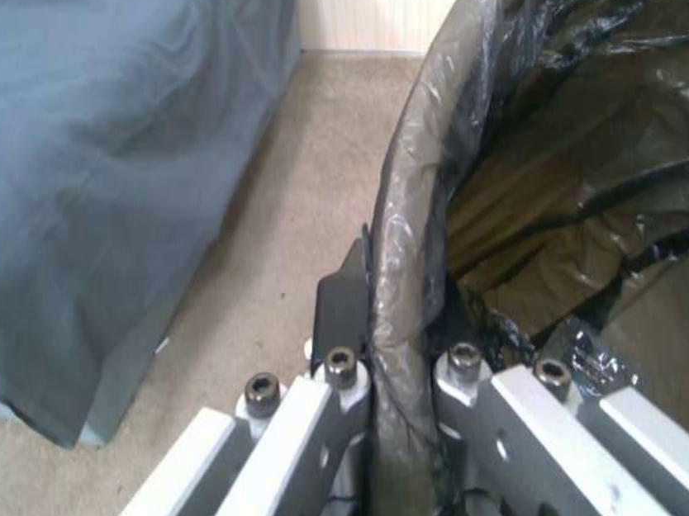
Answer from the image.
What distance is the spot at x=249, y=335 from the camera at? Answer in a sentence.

The spot at x=249, y=335 appears at a camera distance of 59.3 cm.

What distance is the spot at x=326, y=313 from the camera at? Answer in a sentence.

The spot at x=326, y=313 appears at a camera distance of 11.9 cm.

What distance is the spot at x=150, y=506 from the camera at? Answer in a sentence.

The spot at x=150, y=506 appears at a camera distance of 7.3 cm.

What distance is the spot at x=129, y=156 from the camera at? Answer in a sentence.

The spot at x=129, y=156 appears at a camera distance of 41.7 cm.

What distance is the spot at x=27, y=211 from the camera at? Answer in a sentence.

The spot at x=27, y=211 appears at a camera distance of 33.4 cm.

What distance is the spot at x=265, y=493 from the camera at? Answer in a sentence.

The spot at x=265, y=493 appears at a camera distance of 7.2 cm.

